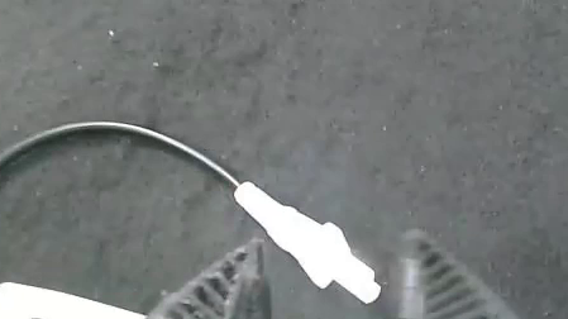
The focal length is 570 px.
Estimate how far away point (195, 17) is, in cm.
21.4
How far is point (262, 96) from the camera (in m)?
0.20
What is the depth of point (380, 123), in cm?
19.3
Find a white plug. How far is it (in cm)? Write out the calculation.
Pixel: (318, 244)
Edge pixels: (267, 193), (371, 301)
Size in pixels = sqrt((371 - 267)**2 + (301 - 193)**2) = 150 px
Real size ~ 4.8 cm
Depth = focal length * real size / size in pixels = 570 * 4.8 / 150 = 18.2 cm
